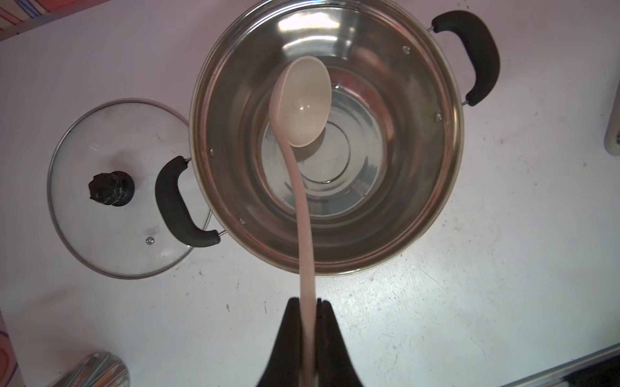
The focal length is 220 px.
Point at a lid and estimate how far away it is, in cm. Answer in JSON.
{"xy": [115, 149], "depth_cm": 32.3}
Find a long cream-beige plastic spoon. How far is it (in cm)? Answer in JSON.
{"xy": [300, 102], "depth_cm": 24.3}
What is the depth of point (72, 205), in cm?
32.3
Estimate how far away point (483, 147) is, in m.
0.33
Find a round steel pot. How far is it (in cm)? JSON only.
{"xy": [379, 167], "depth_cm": 32.8}
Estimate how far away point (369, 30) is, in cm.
22.9
